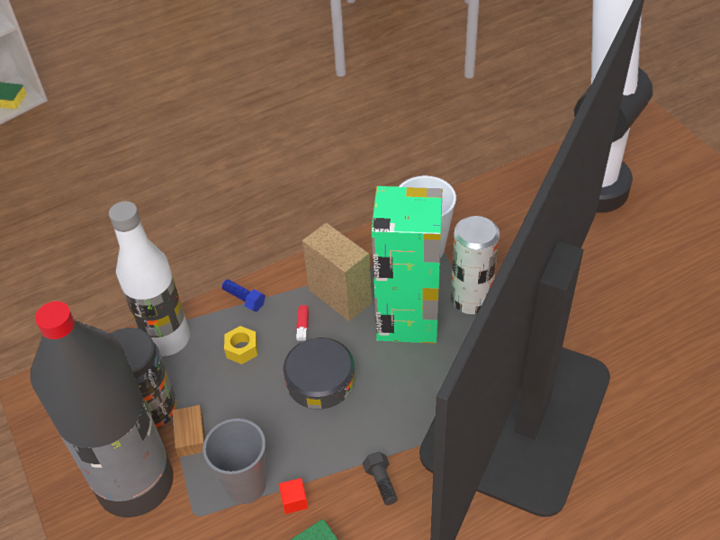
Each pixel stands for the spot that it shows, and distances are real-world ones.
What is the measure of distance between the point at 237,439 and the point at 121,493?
0.133m

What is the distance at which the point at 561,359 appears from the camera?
110.1 cm

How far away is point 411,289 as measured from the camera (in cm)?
105.7

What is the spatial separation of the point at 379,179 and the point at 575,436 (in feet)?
4.789

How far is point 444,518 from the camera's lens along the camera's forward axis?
76.0cm

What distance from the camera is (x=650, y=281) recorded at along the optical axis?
118.6 cm

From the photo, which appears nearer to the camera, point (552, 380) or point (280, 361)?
point (552, 380)

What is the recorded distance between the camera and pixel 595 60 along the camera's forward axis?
1.120 m

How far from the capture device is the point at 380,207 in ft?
3.309

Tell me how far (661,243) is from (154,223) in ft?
4.789

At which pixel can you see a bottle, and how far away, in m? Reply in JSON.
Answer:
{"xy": [100, 412], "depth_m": 0.847}

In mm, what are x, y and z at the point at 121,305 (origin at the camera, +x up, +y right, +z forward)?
(-85, -569, 2174)

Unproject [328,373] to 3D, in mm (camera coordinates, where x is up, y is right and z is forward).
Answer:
(-121, -38, 1072)

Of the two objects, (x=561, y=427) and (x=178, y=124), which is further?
(x=178, y=124)

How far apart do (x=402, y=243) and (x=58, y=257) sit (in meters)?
1.515

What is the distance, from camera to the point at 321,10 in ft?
9.597

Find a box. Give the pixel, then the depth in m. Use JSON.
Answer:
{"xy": [407, 263], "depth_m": 1.022}

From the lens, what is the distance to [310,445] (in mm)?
1051

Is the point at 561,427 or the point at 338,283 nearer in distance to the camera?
the point at 561,427
